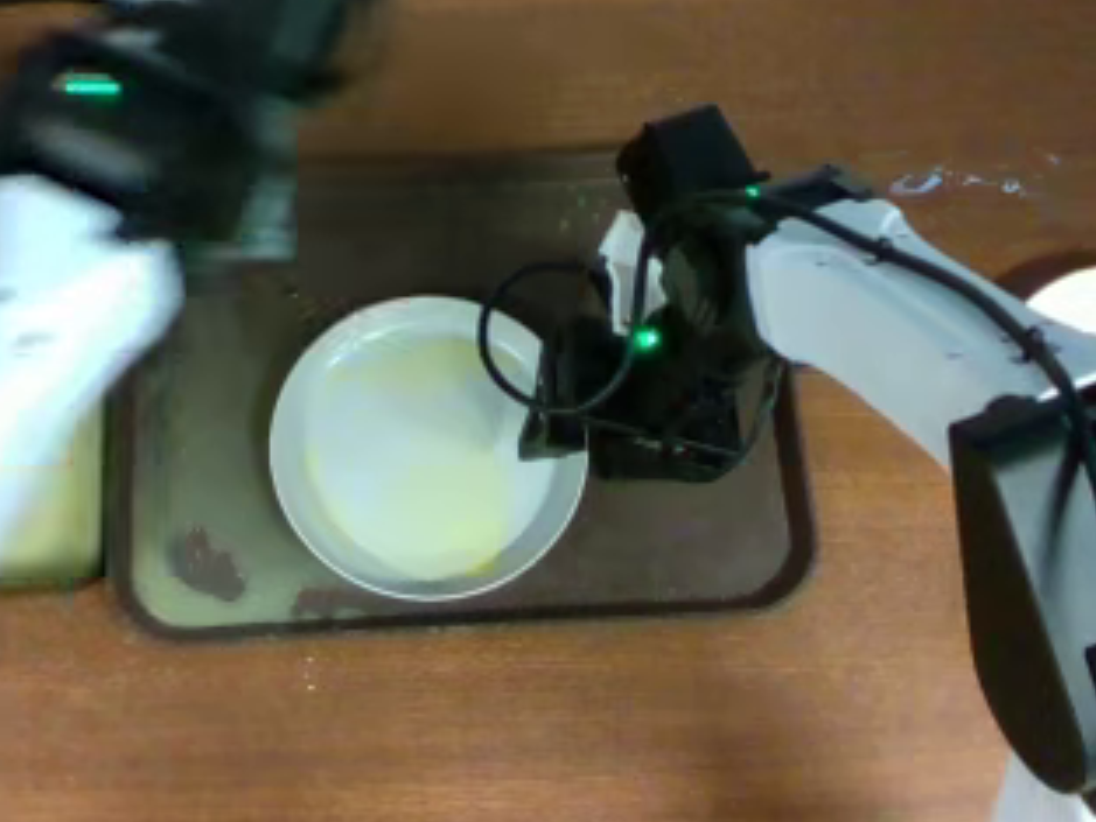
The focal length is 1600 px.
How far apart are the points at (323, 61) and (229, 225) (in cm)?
9.8
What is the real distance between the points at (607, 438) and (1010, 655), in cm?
34.2
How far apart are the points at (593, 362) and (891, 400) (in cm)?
25.0
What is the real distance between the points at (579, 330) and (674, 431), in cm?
7.2
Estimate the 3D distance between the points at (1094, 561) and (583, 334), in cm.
38.0
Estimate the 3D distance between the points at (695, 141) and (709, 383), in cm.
12.2
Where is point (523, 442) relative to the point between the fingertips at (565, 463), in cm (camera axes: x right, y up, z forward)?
-2.5, 1.3, -1.6
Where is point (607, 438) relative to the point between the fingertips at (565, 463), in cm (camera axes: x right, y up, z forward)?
1.4, 2.1, -8.0
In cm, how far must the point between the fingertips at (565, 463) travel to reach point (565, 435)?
8.8
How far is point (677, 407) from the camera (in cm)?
81.2
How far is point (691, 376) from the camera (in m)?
0.791
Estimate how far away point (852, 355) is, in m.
0.622
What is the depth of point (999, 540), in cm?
49.5
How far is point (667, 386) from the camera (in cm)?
80.5
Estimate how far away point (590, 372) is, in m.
0.831
